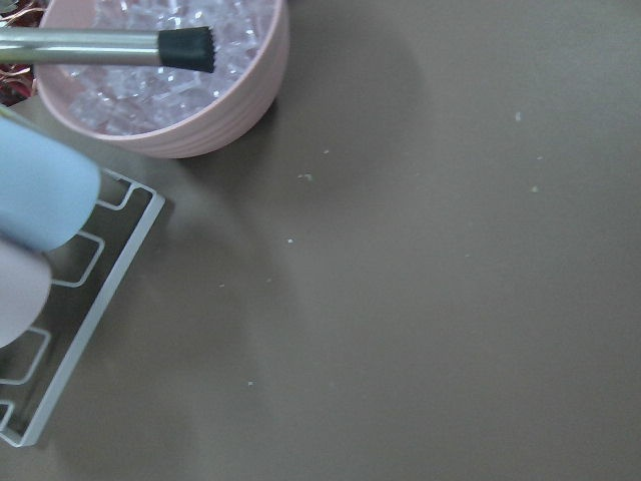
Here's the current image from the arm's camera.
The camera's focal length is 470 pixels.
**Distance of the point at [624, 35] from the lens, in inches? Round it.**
It's roughly 14 inches from the lens.

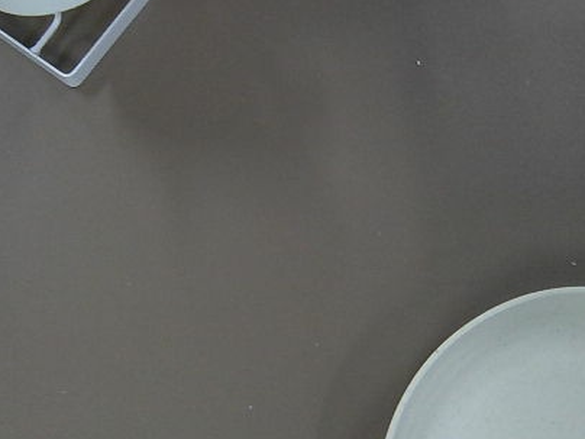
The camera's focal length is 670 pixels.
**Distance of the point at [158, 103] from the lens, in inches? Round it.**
It's roughly 14 inches from the lens.

